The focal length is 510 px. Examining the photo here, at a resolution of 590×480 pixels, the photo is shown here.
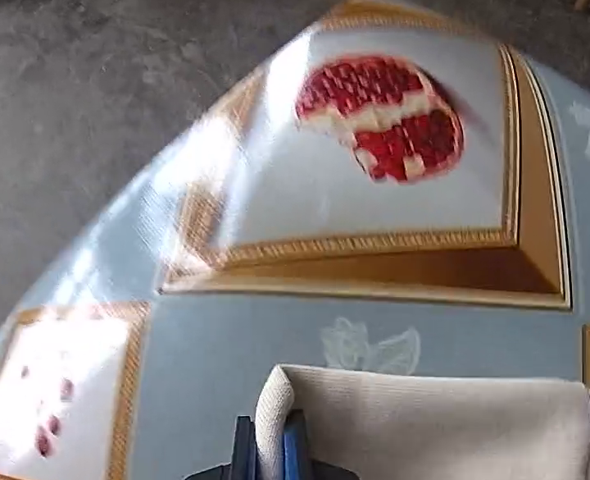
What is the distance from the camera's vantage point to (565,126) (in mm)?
185

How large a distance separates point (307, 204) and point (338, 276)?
0.028 meters

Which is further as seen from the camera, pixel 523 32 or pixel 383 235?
pixel 523 32

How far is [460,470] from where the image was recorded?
0.411ft

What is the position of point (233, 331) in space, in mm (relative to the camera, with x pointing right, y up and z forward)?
(-20, -29, 158)

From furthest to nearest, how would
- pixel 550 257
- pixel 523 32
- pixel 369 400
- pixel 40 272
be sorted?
pixel 523 32 > pixel 40 272 > pixel 550 257 > pixel 369 400

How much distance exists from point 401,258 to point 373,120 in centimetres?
5.6

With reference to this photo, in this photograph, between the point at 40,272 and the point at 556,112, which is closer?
the point at 556,112

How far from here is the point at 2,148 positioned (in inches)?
29.54

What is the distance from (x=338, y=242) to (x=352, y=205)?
0.014 metres

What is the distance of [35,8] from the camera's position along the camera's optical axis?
0.862m

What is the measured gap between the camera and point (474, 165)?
0.177 metres

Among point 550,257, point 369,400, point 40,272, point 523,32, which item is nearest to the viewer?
point 369,400

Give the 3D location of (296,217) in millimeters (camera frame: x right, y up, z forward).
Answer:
(0, 8, 173)

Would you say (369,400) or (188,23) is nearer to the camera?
(369,400)

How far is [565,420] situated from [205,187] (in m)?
0.148

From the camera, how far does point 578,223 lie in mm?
169

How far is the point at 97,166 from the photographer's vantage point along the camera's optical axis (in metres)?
0.725

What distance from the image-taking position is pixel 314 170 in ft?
0.589

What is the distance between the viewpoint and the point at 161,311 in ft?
0.543

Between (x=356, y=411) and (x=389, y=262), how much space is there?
2.21 inches

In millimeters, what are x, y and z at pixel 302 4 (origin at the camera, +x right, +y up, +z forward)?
(18, 416, 823)

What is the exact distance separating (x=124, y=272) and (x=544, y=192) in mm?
159
